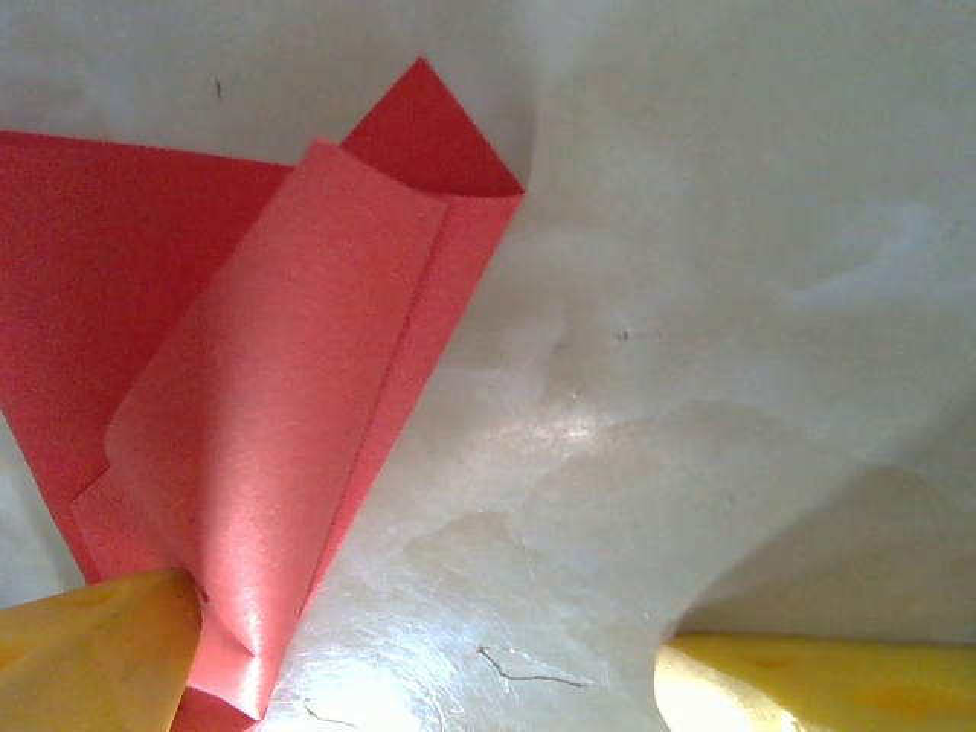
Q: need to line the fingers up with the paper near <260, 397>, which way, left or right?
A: left
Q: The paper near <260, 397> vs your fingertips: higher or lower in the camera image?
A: higher
